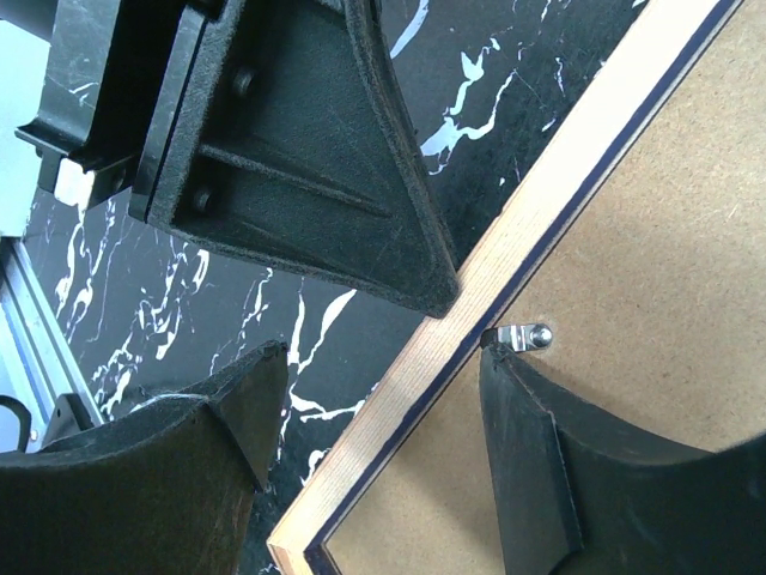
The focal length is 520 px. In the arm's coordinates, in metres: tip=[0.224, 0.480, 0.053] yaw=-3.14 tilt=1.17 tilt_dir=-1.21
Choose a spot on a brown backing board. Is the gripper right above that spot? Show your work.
Brown backing board: pixel (721, 286)
Going straight down, the gripper lands at: (412, 355)
Error right in the image ≈ 0.083 m
Error up in the image ≈ 0.014 m
Image right, in the arm's axes = (cos(yaw), sin(yaw)) = (cos(-3.14), sin(-3.14)) = (-1.000, -0.002)
Image up, in the arm's axes = (-sin(yaw), cos(yaw)) = (0.002, -1.000)
Move = error right × image right + error up × image up = 0.083 × (-1.000, -0.002) + 0.014 × (0.002, -1.000) = (-0.083, -0.014) m
Target = tip + move = (0.224, 0.480) + (-0.083, -0.014) = (0.141, 0.466) m
Distance to move = √((-0.083)² + (-0.014)²) = 0.084 m
Lined up (within 0.02 m)? 0.084 ≥ 0.02, so no
